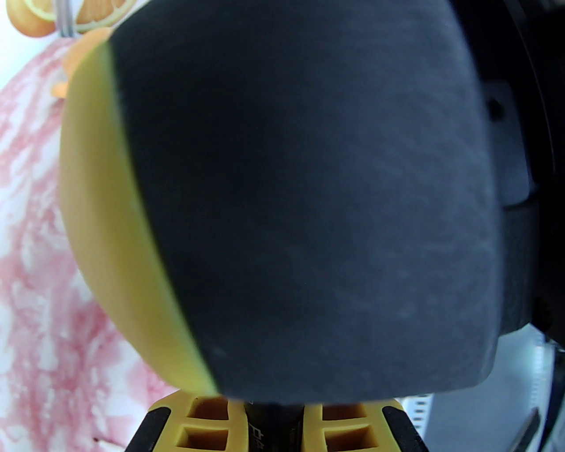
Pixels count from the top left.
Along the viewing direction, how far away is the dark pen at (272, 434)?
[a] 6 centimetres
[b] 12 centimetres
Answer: a
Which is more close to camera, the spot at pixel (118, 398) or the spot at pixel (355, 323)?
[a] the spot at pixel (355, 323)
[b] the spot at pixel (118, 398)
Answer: a
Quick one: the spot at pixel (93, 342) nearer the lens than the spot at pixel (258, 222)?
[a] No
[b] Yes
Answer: a
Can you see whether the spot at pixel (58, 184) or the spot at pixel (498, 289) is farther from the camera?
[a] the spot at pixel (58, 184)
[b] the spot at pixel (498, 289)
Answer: a
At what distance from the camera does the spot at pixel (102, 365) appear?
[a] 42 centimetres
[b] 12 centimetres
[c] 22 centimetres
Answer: c
